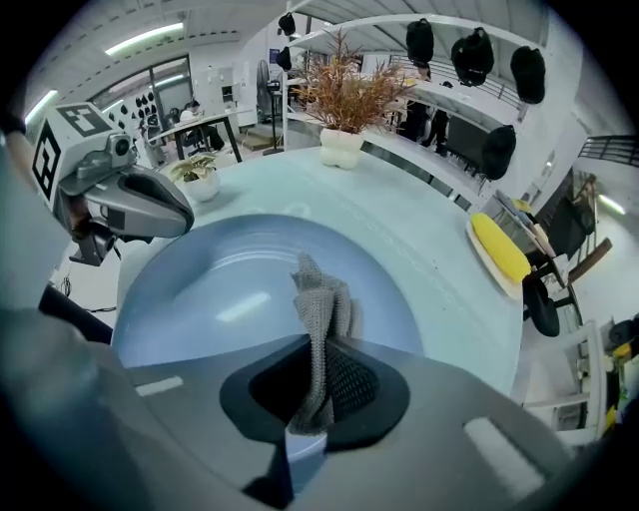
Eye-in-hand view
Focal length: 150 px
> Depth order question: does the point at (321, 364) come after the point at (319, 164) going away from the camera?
no
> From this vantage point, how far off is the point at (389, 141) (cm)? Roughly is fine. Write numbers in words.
seventy-eight centimetres
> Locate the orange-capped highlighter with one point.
not in frame
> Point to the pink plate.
no pink plate visible
